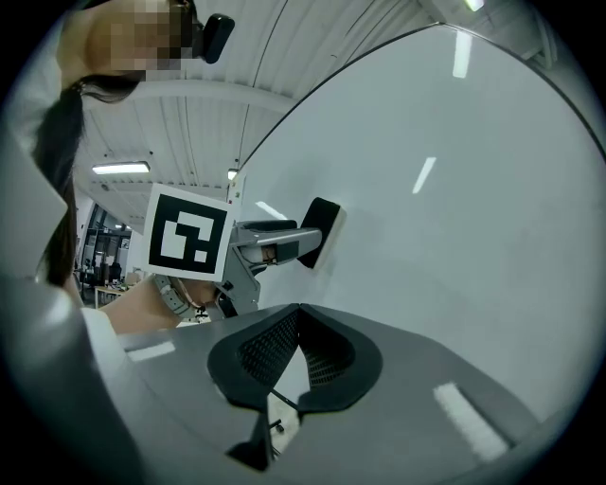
From the camera, how far is the eraser at (323, 230)? Give it in m. Just the number.
0.195
Report the depth value at the spot at (313, 160). Give it in m. Just the number.
0.273
distance from camera to the spot at (390, 163)? Give it in m. Just the number.
0.170
Now find how far the spot at (180, 170) is from the eraser at (323, 230). Give it in m. Just the number.
2.687
i need the depth for the spot at (180, 170)
Give it in m. Just the number.
1.698
Which has the larger distance to the camera, the spot at (335, 332) or the spot at (382, 199)?
spot at (382, 199)
For the spot at (301, 298) and the spot at (332, 223), whose distance to the camera is larger?
spot at (301, 298)
